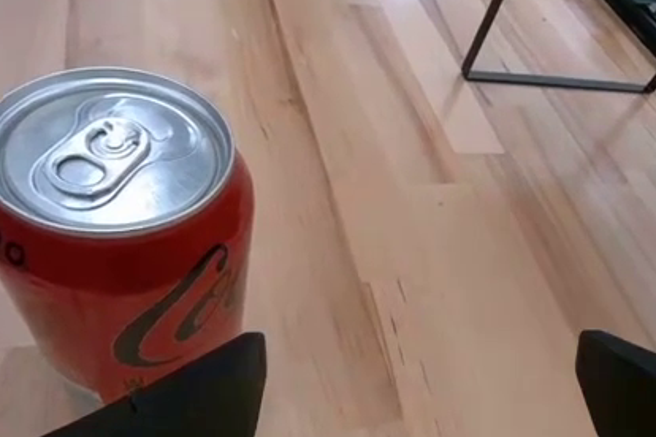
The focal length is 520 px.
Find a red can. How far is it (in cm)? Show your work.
Pixel: (114, 225)
Edges: (2, 280), (237, 152)
Span in pixels = sqrt((237 - 2)^2 + (280 - 152)^2) = 268 px
Actual span ≈ 6.1 cm
Depth = focal length * actual span / span in pixels = 520 * 6.1 / 268 = 11.8 cm
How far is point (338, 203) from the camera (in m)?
0.294
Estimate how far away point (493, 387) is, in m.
0.250
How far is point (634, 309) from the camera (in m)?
0.307
